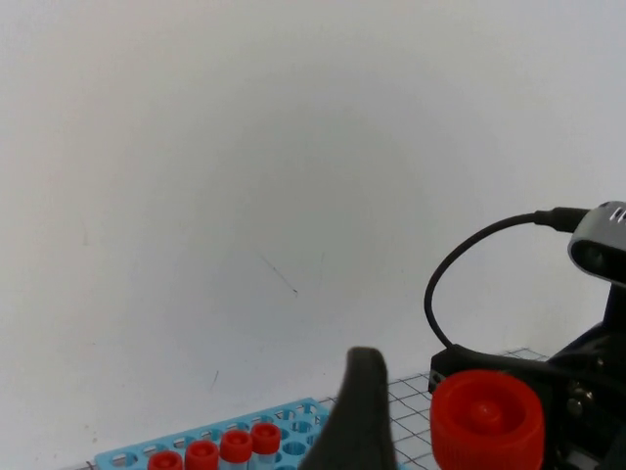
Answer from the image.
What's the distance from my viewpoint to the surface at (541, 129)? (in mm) 966 mm.
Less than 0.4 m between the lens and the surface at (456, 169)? No.
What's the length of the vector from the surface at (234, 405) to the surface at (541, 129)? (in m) 0.642 m.
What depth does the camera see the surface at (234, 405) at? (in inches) 30.7 in.
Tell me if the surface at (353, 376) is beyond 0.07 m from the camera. Yes.
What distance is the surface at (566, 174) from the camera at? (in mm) 1044 mm.
